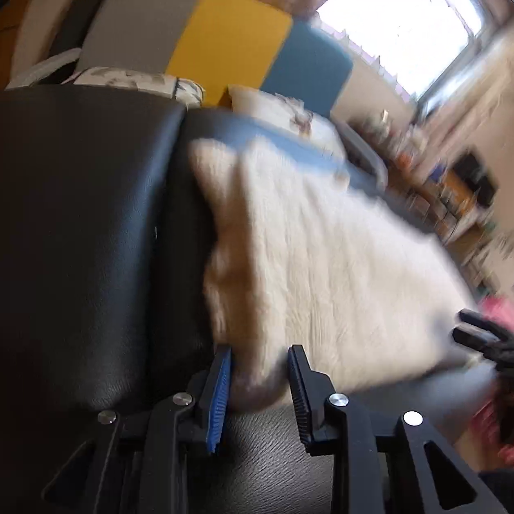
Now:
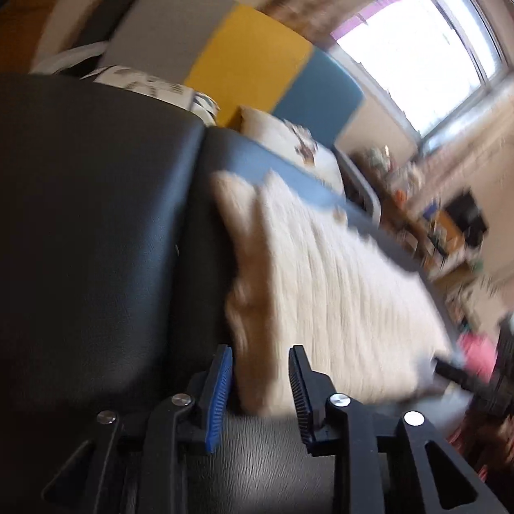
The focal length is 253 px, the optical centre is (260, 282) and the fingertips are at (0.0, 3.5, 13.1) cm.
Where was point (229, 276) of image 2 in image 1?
[208, 248]
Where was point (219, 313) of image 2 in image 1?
[198, 291]
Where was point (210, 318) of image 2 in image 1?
[188, 297]
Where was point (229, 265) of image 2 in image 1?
[208, 238]
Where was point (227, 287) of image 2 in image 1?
[205, 260]
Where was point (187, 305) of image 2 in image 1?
[168, 291]
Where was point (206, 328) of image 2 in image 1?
[184, 310]
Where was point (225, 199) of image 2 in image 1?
[202, 168]
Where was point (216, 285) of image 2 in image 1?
[194, 260]
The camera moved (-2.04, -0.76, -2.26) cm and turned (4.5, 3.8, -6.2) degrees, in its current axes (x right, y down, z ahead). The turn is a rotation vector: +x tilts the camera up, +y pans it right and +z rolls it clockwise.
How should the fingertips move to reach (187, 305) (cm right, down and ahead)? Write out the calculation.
Match in image 1: (168, 291)
Lens distortion: small
With the camera's turn undone = (168, 291) rotated by (-4.5, -3.8, 6.2) degrees = (147, 300)
Parallax in x = 147 − 187 = -40 px
Pixels from centre = 147 − 260 = -113 px
Depth = (focal length × move right − pixels from centre × move ahead) ÷ parallax = (253 × (-2.04) − (-113) × (-2.26)) ÷ (-40) = (-516.12 − 255.38) ÷ (-40) = -771.5 ÷ (-40) = 19.3 cm
Right of the camera ≈ -5.8 cm
Down from the camera ≈ 1.8 cm
Offset = (right, down, depth) − fingertips = (-5.8, 1.8, 19.3) − (0.0, 3.5, 13.1) = (-5.8, -1.7, 6.2) cm
If I closed now, would that point be between the fingertips? no
